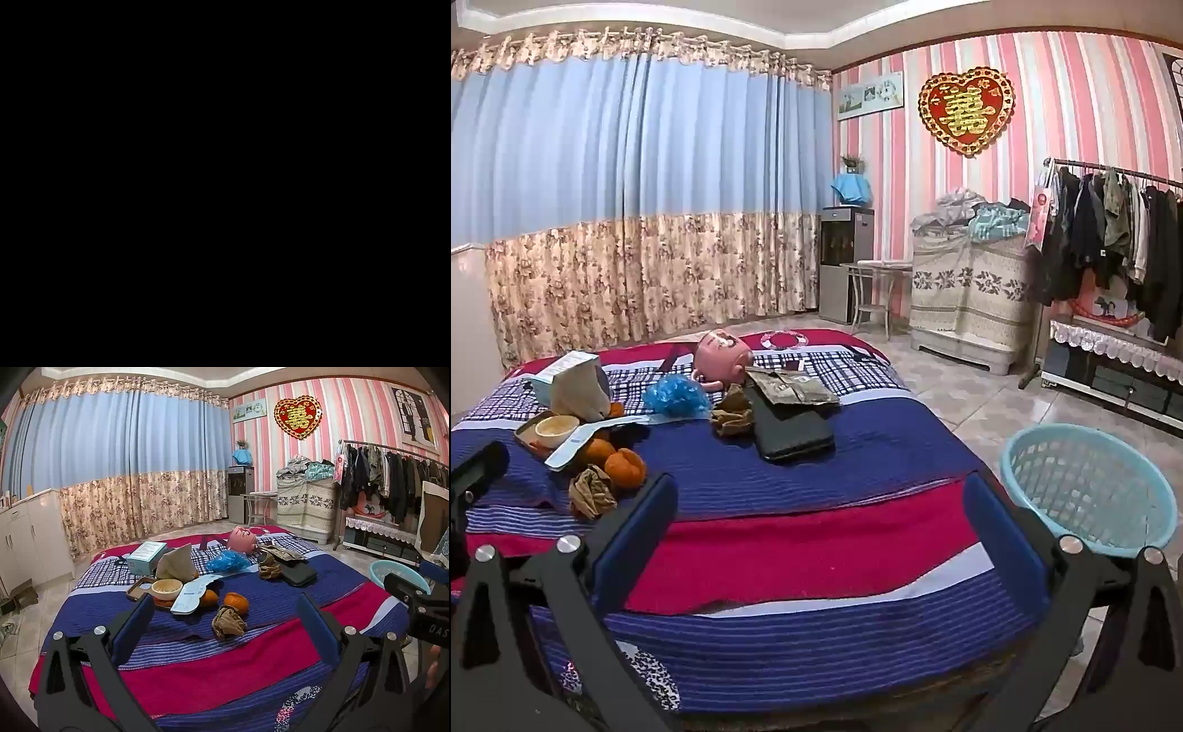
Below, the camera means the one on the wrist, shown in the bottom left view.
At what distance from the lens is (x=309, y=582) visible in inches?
13.82

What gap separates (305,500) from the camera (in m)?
1.953

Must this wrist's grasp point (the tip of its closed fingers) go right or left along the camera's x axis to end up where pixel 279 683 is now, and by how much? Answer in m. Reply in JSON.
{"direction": "right", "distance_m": 0.065}

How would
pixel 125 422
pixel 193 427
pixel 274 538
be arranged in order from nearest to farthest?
pixel 274 538 < pixel 125 422 < pixel 193 427

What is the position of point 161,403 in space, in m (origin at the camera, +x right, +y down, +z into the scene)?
(-0.973, -2.176, 1.852)

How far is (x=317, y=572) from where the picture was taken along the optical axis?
383 millimetres

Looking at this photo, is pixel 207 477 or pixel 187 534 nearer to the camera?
pixel 187 534

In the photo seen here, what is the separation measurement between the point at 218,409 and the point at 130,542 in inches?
112.94

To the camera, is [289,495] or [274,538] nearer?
[274,538]

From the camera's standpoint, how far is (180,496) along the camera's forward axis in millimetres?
2623

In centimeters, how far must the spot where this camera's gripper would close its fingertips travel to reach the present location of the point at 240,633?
11.9

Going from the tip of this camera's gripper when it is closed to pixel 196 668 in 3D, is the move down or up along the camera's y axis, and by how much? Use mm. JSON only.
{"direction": "down", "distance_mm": 122}

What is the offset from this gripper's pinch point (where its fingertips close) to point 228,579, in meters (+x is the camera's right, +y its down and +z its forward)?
(0.008, 0.040, 0.259)

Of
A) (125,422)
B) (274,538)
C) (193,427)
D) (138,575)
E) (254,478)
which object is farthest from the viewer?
(254,478)

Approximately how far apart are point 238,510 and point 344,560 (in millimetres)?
1959

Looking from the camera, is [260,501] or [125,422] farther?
[260,501]

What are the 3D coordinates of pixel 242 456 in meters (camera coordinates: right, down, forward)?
(0.307, -1.545, 2.728)

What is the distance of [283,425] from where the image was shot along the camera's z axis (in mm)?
2205

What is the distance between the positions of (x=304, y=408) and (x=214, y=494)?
2.204 metres

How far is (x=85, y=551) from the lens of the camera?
1.755m

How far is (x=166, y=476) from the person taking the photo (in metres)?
2.363

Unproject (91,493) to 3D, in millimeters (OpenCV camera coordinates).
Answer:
(-1685, -656, 1657)

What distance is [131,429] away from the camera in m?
1.730

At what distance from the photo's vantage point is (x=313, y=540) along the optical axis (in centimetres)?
203.8

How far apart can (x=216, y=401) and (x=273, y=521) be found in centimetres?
258.0

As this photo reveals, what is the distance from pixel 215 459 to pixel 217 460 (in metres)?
0.024

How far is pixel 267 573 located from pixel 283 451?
2.700m
